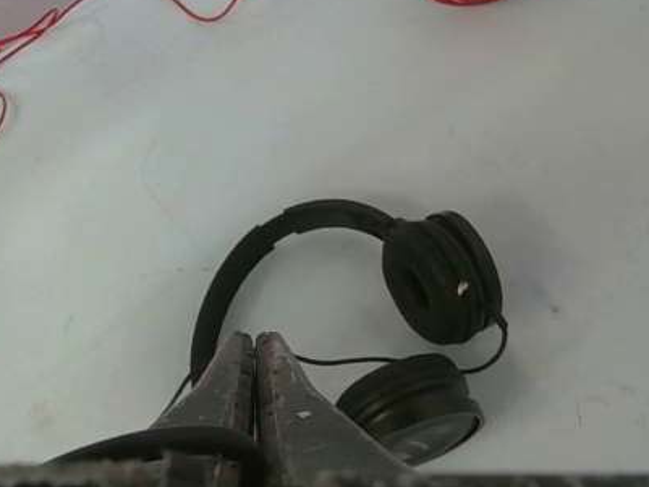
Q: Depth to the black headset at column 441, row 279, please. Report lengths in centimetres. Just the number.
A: 34.6
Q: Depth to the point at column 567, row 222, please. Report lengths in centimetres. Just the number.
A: 41.8
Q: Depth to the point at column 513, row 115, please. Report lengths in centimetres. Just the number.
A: 46.9
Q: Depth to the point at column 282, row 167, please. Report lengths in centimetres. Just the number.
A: 49.1
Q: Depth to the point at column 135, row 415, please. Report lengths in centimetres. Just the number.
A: 41.3
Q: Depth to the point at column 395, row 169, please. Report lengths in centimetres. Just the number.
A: 46.7
